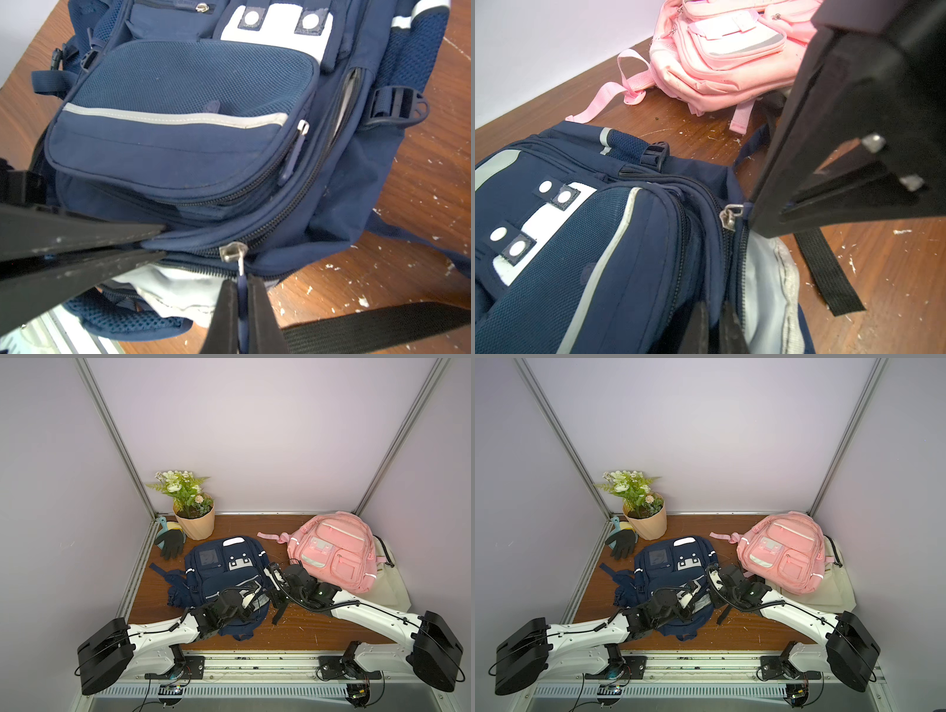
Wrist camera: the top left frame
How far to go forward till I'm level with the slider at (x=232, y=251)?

Close to 1.4 centimetres.

